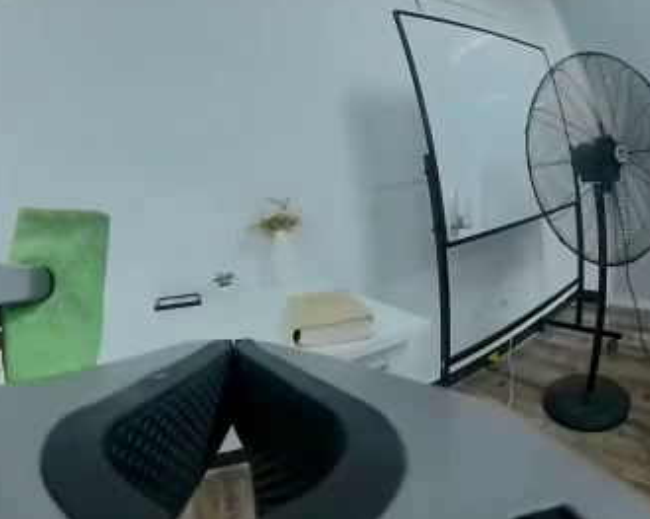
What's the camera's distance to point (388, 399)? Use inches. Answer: 3 inches
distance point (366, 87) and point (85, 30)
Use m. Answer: 1.28 meters
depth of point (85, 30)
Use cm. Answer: 69 centimeters
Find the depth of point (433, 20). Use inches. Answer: 41 inches
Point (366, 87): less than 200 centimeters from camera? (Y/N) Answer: Y
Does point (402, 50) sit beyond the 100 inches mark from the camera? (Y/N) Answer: N
